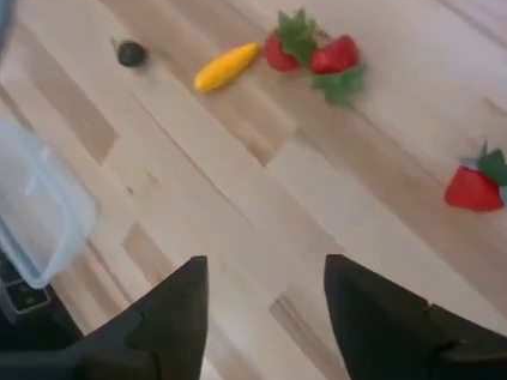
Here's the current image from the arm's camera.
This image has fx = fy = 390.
> What's your best estimate of how long the red strawberry at (337, 58) is in cm? Tell me briefly.
around 3.2 cm
> What's the actual width across the red strawberry at (337, 58) in cm? Tell me briefly.
Around 1.9 cm, I'd say.
> Camera-to-red strawberry at (337, 58) range in cm? Tell me briefly.
Roughly 24.6 cm.
